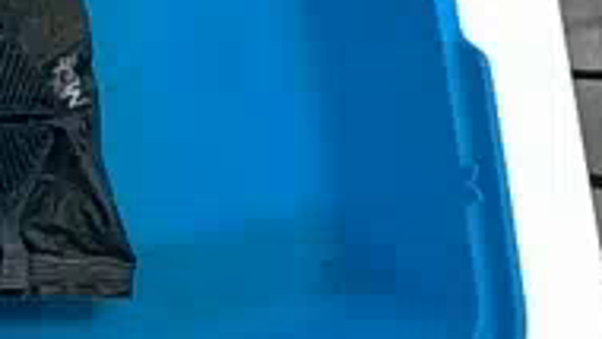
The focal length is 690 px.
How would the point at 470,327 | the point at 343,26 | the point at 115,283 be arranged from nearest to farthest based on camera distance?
the point at 115,283
the point at 470,327
the point at 343,26

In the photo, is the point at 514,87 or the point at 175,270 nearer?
the point at 175,270

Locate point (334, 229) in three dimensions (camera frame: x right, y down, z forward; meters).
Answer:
(0.013, 0.025, 0.294)

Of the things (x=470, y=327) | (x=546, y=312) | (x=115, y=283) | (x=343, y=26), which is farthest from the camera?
(x=546, y=312)

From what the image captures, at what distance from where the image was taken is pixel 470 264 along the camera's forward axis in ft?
0.822

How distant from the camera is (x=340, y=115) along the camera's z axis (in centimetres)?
28.9

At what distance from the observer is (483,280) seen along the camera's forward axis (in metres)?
0.250

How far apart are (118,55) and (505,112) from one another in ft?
0.755

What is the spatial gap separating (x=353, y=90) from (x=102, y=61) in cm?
10.1

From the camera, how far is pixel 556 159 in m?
0.411

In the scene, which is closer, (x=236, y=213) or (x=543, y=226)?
(x=236, y=213)

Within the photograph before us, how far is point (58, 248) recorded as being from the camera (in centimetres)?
20.0

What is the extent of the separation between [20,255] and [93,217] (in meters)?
0.024

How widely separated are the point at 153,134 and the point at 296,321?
0.297 ft

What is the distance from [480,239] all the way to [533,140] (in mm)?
171

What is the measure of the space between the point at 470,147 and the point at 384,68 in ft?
0.152

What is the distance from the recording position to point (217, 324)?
0.852ft

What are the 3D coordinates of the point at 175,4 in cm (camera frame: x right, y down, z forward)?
(-4.9, -6.4, 26.1)

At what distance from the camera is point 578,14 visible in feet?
6.183

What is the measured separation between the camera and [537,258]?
0.392 m

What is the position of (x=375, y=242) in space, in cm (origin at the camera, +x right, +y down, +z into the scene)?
(2.9, 2.9, 28.1)

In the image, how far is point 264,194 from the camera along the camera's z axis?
0.279 metres
